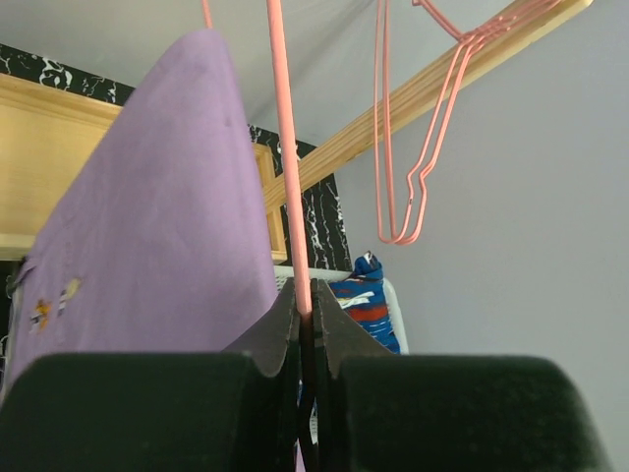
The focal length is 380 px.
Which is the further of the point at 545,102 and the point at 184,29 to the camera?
the point at 545,102

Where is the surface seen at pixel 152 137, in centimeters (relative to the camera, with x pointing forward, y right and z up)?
(22.7, -9.7, 6.1)

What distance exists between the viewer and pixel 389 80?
757mm

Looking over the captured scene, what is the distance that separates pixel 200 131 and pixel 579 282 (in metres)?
0.623

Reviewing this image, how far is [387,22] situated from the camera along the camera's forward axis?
22.34 inches

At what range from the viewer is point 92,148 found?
57.9cm

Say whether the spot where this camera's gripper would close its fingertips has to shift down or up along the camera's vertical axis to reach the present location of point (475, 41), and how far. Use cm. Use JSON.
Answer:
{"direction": "up", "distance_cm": 22.5}

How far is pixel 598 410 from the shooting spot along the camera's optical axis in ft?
1.842

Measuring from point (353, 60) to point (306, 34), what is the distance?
0.110m

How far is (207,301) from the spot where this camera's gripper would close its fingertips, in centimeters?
5.7

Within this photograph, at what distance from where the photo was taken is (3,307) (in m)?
0.451

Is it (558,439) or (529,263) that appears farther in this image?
(529,263)

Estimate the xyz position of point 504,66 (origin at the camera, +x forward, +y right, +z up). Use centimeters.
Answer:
(69.6, 34.6, 31.8)

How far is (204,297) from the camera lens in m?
0.180

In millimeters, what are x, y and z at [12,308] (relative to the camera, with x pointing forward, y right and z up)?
(450, -361, -82)

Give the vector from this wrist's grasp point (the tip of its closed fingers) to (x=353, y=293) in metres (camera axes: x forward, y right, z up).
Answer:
(0.549, 0.070, -0.079)

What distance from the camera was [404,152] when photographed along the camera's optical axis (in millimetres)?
849

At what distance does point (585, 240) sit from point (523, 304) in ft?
0.458

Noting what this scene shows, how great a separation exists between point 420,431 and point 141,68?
740 mm

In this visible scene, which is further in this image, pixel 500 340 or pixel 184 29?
pixel 500 340

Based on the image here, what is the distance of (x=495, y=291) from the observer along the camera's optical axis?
0.682m

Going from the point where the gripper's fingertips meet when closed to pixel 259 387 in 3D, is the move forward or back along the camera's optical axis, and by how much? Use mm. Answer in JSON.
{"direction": "back", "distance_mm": 107}

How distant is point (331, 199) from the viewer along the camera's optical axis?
923mm

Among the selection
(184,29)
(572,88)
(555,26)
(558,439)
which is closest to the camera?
(558,439)

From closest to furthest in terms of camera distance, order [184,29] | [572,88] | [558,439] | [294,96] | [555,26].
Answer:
[558,439] < [555,26] < [184,29] < [572,88] < [294,96]

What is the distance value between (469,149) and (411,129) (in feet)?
0.499

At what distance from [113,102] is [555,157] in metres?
0.740
